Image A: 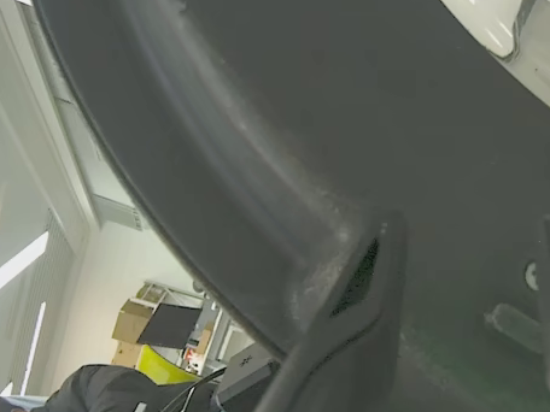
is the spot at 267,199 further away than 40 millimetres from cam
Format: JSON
{"value": true}
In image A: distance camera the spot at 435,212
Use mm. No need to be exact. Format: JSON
{"value_mm": 94}
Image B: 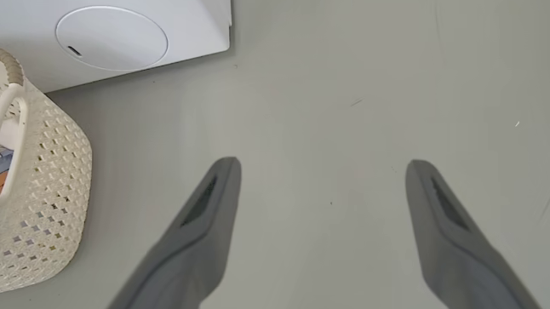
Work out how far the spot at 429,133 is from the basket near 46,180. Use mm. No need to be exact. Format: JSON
{"value_mm": 351}
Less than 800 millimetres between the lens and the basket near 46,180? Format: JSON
{"value": true}
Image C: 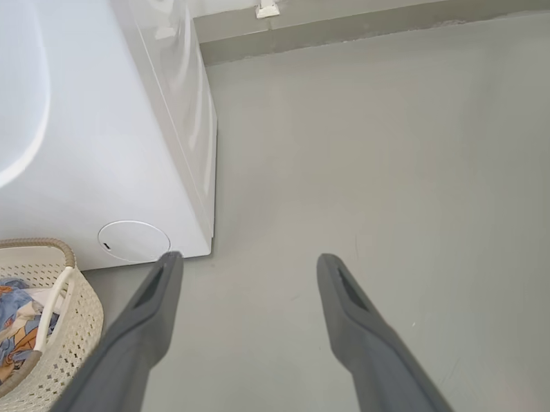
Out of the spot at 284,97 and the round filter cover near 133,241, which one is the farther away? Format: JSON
{"value": "spot at 284,97"}
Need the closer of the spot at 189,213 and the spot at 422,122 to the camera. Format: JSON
{"value": "spot at 189,213"}
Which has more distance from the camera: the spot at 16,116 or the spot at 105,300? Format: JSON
{"value": "spot at 105,300"}
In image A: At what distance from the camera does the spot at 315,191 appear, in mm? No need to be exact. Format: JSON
{"value_mm": 92}
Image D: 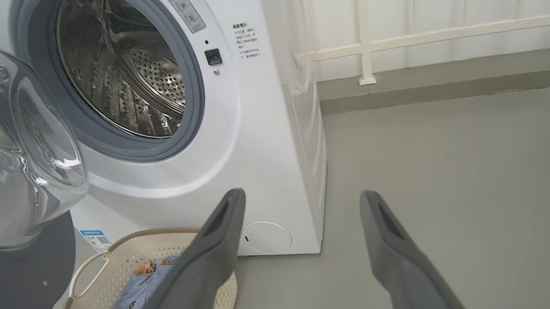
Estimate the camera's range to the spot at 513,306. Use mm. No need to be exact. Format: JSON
{"value_mm": 444}
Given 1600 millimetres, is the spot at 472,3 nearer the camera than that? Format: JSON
{"value": true}
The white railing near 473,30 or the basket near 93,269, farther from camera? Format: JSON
{"value": "white railing"}
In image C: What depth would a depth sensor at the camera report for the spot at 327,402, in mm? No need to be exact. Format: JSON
{"value_mm": 398}
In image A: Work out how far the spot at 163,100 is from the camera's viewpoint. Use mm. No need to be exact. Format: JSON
{"value_mm": 98}
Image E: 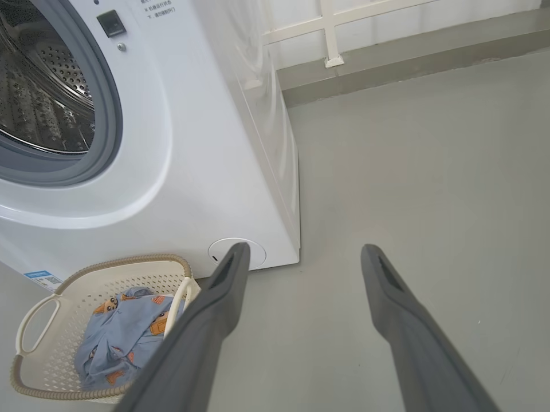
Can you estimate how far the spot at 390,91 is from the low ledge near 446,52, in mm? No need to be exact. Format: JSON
{"value_mm": 227}
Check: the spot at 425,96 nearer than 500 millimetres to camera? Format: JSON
{"value": false}
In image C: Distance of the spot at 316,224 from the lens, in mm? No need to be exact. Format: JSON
{"value_mm": 581}
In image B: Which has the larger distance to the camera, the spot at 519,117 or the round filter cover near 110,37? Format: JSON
{"value": "round filter cover near 110,37"}
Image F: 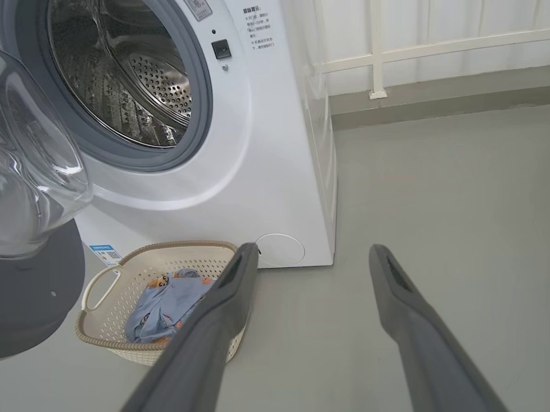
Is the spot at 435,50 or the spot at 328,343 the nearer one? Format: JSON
{"value": "spot at 328,343"}
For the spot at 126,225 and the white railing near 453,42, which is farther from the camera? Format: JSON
{"value": "white railing near 453,42"}
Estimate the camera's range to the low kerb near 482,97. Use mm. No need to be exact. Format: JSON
{"value_mm": 963}
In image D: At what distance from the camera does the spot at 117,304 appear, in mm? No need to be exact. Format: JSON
{"value_mm": 601}
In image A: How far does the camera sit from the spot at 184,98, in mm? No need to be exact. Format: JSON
{"value_mm": 98}
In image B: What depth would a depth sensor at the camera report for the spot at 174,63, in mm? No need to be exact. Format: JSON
{"value_mm": 503}
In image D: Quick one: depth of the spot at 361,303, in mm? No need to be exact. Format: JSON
{"value_mm": 522}
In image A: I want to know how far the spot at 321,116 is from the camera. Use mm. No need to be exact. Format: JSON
{"value_mm": 94}
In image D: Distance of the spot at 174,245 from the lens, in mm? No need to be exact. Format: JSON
{"value_mm": 644}
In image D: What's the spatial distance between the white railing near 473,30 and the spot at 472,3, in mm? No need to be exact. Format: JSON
{"value_mm": 94}
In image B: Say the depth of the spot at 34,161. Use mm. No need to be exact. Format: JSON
{"value_mm": 379}
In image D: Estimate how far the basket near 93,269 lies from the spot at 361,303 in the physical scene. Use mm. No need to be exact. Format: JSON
{"value_mm": 516}
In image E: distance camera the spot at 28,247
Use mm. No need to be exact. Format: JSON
{"value_mm": 530}
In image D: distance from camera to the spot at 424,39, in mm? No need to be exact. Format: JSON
{"value_mm": 1077}
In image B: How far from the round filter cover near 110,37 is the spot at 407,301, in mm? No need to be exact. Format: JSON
{"value_mm": 368}
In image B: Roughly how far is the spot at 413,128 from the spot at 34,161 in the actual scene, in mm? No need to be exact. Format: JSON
{"value_mm": 339}
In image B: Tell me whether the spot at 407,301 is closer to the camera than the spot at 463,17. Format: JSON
{"value": true}
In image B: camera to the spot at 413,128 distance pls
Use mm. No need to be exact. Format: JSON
{"value_mm": 395}
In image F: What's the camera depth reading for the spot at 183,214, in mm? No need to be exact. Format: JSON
{"value_mm": 569}
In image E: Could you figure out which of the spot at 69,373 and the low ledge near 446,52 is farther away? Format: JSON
{"value": "low ledge near 446,52"}
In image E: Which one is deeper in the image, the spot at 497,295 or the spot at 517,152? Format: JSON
{"value": "spot at 517,152"}
